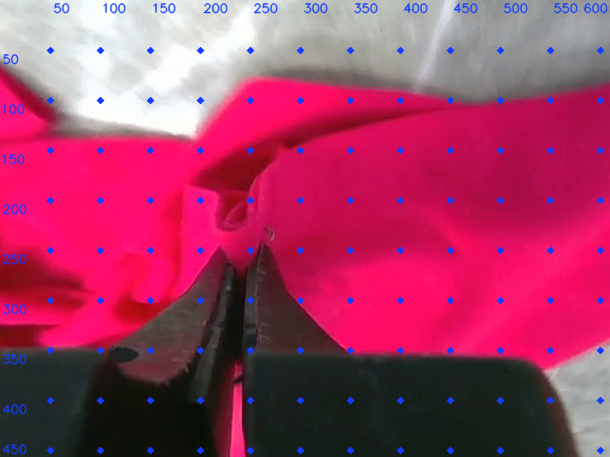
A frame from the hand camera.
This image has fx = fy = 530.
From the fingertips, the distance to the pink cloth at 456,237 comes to 0.070 m.
